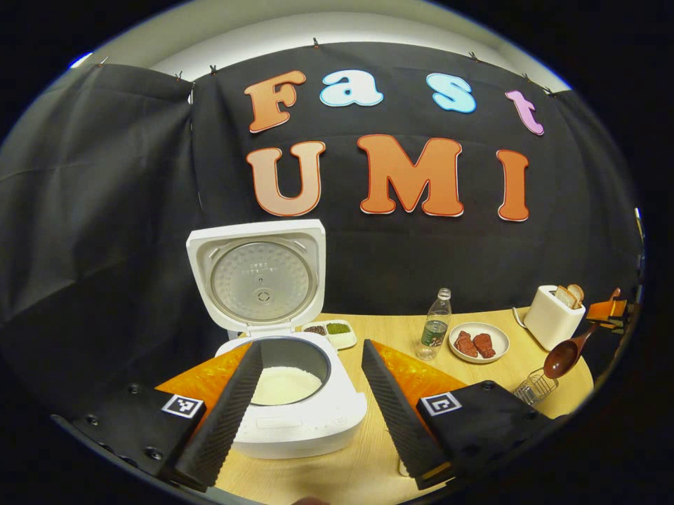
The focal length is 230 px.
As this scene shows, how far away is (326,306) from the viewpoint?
868 mm

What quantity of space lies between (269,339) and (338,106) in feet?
2.779

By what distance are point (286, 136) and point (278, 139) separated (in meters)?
0.036

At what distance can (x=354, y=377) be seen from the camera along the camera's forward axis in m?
0.466

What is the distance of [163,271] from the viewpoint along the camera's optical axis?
0.676 m

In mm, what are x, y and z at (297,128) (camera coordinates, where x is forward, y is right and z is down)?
(713, -132, -533)

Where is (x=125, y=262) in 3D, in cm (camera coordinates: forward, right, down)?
(49.2, -68.9, 3.5)

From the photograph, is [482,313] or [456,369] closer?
[456,369]

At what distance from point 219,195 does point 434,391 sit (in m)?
1.060

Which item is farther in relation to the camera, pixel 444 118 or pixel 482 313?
pixel 482 313

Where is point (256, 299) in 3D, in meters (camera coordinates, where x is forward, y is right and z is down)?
(0.407, -0.155, 0.104)

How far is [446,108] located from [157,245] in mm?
1199

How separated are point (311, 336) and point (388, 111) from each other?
797 mm

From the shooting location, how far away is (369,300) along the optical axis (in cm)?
80.4

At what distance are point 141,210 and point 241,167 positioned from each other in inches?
18.33

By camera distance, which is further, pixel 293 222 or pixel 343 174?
pixel 343 174

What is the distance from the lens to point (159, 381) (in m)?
0.536

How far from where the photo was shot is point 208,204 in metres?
0.897

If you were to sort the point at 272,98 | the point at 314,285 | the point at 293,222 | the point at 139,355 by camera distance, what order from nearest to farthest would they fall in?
the point at 293,222 < the point at 314,285 < the point at 139,355 < the point at 272,98

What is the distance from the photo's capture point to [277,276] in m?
0.396

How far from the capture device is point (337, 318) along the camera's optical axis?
76.8 centimetres

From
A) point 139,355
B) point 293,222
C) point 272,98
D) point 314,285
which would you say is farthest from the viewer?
point 272,98

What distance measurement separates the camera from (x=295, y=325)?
45.1 cm
